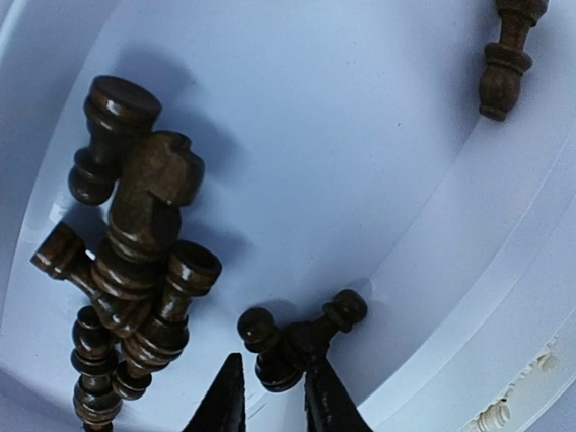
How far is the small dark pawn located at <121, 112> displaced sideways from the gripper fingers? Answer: 3.0 cm to the left.
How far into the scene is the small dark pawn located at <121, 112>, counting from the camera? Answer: Approx. 6.0 cm.
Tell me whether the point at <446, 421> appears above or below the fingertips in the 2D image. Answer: Below.
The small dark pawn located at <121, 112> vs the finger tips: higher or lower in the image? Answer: Higher.
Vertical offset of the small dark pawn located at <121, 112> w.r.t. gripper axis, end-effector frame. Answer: 7.6 cm up.
